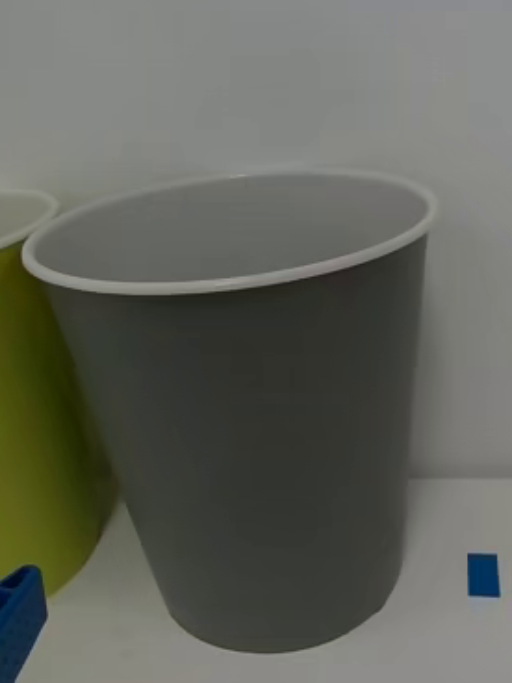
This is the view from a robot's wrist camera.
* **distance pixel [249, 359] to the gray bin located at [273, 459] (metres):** 0.06
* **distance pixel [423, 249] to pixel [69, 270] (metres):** 0.19
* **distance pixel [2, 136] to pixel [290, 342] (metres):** 0.30
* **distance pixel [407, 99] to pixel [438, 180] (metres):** 0.05
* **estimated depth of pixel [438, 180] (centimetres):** 46
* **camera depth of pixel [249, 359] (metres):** 0.31
